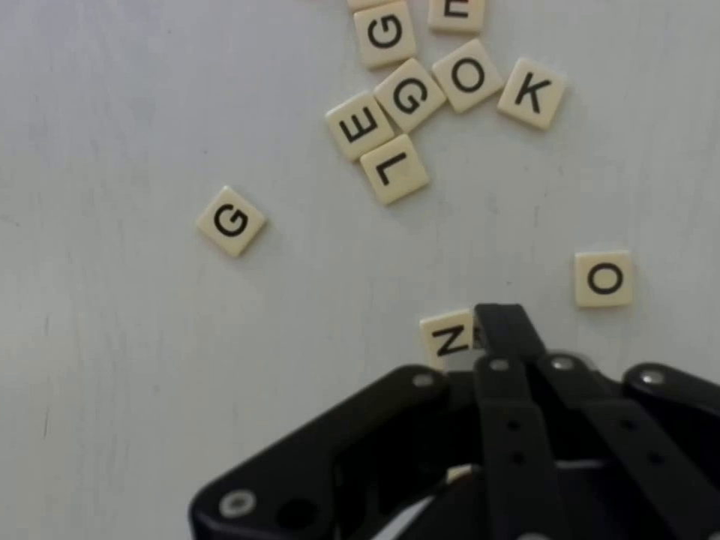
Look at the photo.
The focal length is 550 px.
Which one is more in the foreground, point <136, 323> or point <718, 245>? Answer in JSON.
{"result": "point <718, 245>"}
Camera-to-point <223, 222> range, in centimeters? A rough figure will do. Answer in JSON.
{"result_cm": 20}
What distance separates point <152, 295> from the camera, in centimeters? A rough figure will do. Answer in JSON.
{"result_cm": 20}
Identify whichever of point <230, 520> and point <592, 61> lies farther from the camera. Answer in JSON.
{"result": "point <592, 61>"}
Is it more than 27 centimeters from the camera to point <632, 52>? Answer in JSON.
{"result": false}
